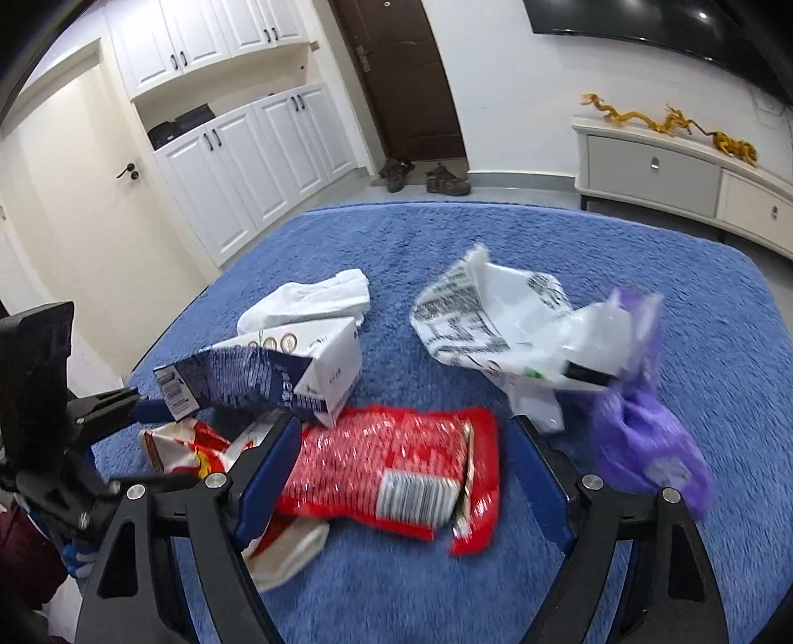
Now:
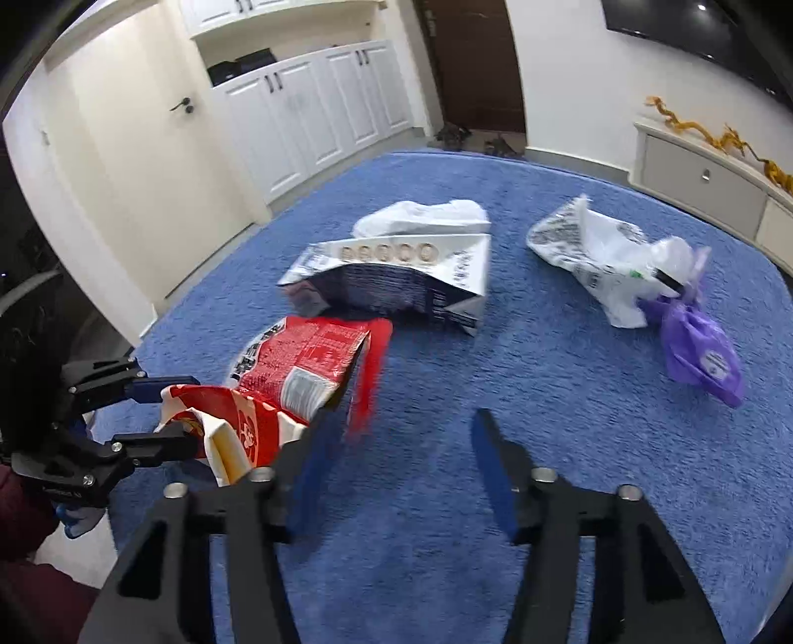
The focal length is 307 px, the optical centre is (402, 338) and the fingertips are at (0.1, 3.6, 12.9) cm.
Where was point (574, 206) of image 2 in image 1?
[466, 263]
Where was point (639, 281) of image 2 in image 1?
[541, 381]
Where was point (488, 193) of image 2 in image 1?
[386, 252]
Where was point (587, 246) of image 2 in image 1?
[489, 313]
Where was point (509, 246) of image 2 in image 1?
[396, 326]
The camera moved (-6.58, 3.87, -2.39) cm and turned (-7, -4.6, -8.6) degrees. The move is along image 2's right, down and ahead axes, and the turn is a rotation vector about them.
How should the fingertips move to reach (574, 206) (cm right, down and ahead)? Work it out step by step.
Match in image 1: (466, 263)
Lens distortion: too large to triangulate
Estimated depth ≈ 17.3 cm
Right of the camera ≈ 11.9 cm
Down from the camera ≈ -9.1 cm
Offset = (right, down, depth) − fingertips = (11.9, -9.1, 17.3) − (0.1, 3.6, 12.9) = (11.8, -12.7, 4.4) cm
Would closing now pinch that exact spot? no
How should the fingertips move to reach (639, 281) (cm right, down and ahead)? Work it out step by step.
Match in image 1: (541, 381)
Lens distortion: too large to triangulate
Estimated depth ≈ 12.1 cm
Right of the camera ≈ 12.2 cm
Down from the camera ≈ -2.9 cm
Offset = (right, down, depth) − fingertips = (12.2, -2.9, 12.1) − (0.1, 3.6, 12.9) = (12.1, -6.5, -0.8) cm
Would closing now pinch that exact spot? no
